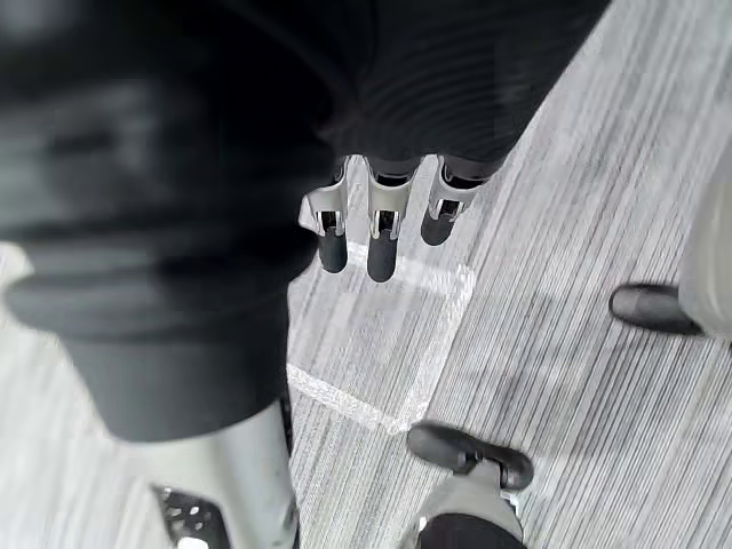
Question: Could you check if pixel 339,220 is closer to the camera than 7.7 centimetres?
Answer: No.

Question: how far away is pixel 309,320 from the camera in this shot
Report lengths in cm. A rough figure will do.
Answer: The depth is 64 centimetres.

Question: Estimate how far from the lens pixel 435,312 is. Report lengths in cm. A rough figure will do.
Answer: Roughly 55 centimetres.

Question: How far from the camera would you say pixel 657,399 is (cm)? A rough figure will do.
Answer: Estimated at 45 centimetres.

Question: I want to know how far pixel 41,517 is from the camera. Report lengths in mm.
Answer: Roughly 1037 millimetres from the viewpoint.

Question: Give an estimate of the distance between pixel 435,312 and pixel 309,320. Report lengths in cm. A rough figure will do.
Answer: My estimate is 23 centimetres.

